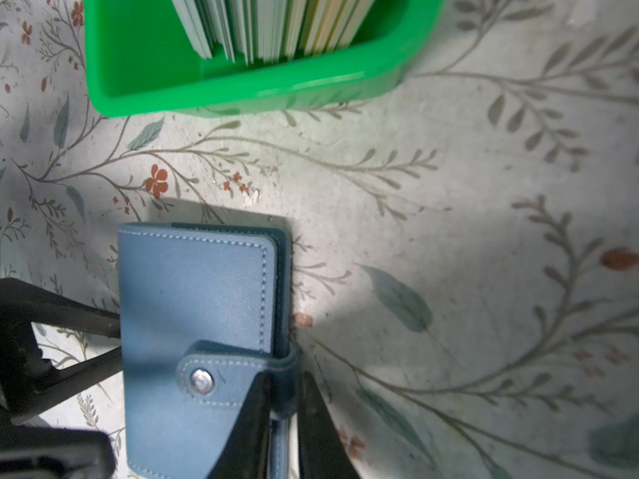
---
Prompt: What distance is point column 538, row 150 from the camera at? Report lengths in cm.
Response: 8 cm

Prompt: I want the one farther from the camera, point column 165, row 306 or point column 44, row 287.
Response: point column 44, row 287

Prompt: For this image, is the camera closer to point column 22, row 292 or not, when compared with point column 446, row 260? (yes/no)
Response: no

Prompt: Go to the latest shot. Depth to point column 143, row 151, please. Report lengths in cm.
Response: 12 cm

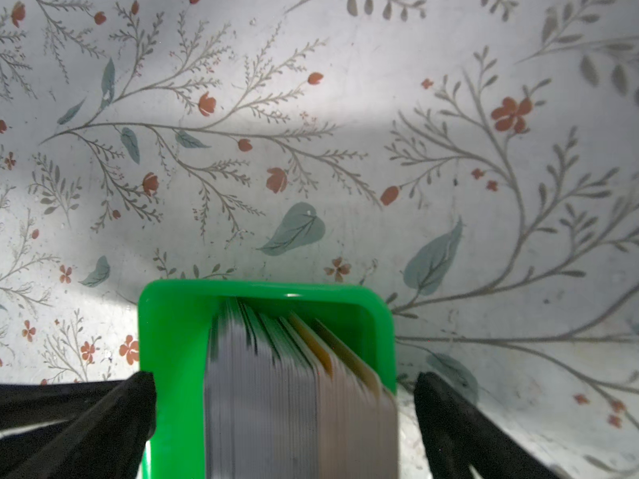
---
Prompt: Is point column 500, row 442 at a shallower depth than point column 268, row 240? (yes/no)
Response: yes

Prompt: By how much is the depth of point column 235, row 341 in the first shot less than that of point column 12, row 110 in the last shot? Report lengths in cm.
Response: 7 cm

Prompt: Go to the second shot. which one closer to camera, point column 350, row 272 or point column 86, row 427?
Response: point column 86, row 427

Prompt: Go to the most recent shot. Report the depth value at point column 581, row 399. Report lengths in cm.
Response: 11 cm

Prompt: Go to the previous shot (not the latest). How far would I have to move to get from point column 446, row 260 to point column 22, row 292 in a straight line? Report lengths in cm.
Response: 18 cm

